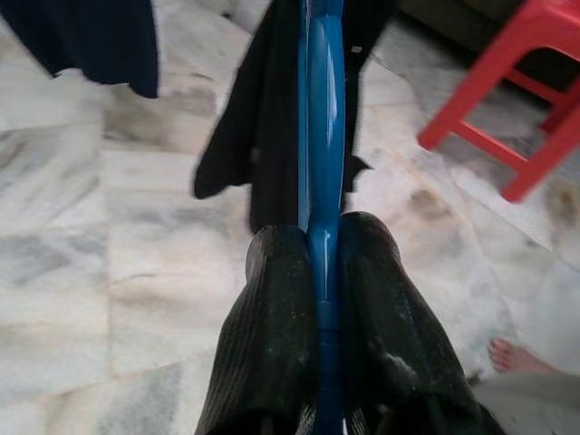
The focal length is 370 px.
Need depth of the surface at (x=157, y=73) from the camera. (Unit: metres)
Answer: 0.876
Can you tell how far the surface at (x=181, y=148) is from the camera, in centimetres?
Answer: 96.7
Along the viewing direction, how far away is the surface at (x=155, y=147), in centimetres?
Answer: 95.9
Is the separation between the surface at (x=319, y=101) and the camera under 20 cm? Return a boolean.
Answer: True
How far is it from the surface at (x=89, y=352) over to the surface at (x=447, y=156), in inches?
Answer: 40.4
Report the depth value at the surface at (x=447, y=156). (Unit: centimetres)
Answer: 107.6
